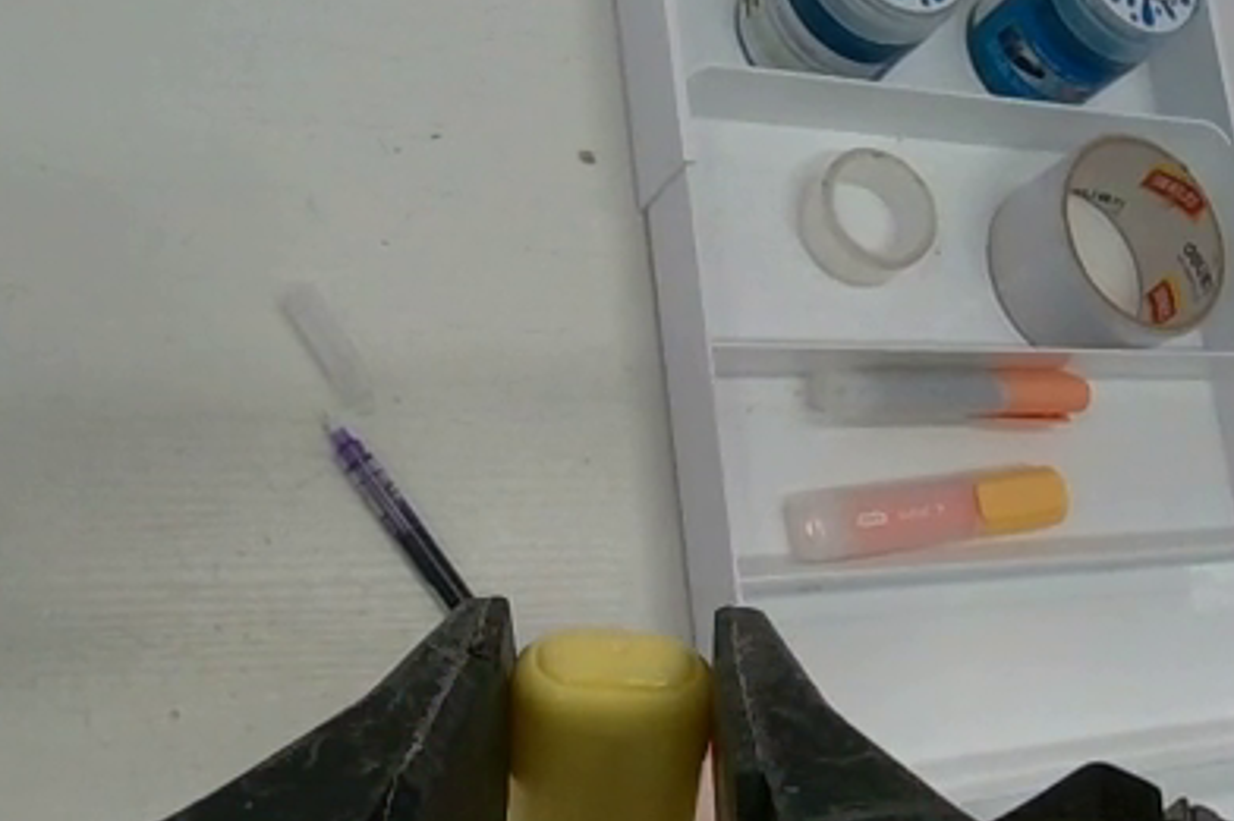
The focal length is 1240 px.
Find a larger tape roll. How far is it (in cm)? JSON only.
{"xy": [1128, 202], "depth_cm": 51.9}
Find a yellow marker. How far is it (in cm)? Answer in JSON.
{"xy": [609, 734], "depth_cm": 13.5}
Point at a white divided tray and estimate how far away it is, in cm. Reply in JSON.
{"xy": [1134, 633], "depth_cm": 49.9}
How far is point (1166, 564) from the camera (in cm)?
51.2
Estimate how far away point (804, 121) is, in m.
0.482
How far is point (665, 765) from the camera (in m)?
0.138
